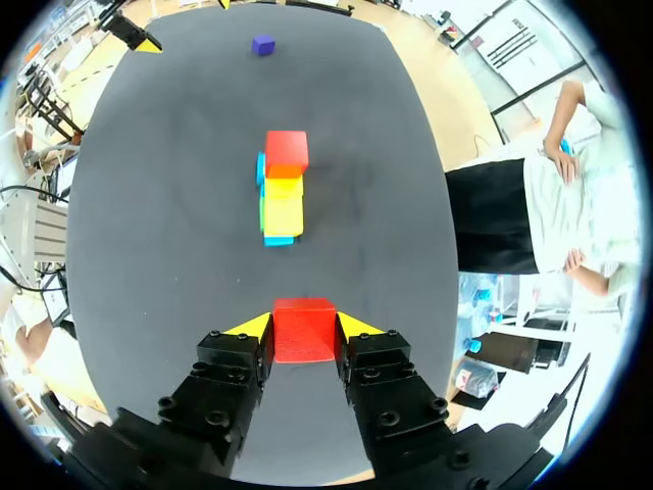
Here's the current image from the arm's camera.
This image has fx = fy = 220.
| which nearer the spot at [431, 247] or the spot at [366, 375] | spot at [366, 375] |
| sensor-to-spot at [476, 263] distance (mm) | 549 |
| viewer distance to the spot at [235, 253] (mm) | 245 |
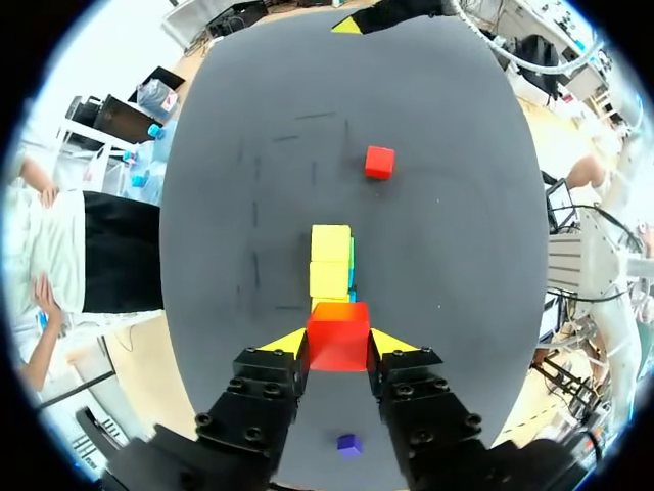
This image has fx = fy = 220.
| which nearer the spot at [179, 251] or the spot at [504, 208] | spot at [504, 208] |
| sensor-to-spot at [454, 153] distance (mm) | 246 |
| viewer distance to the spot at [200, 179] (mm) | 286 |
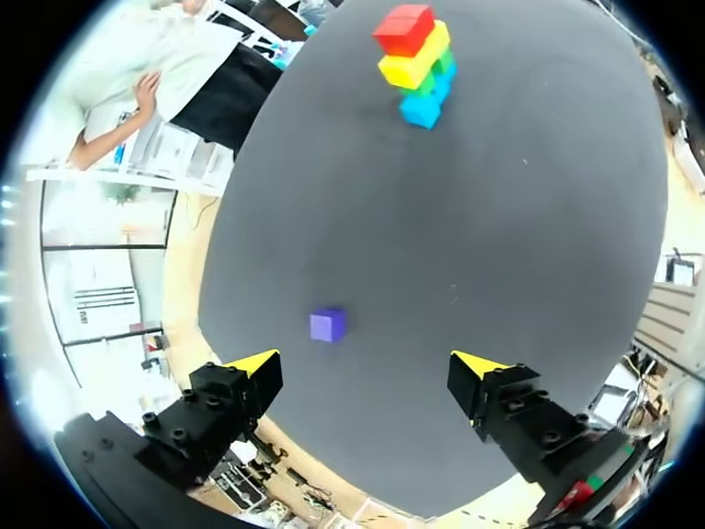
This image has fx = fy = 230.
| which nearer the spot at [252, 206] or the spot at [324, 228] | spot at [324, 228] |
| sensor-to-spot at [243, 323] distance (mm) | 360 |
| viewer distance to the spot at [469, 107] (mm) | 194 |
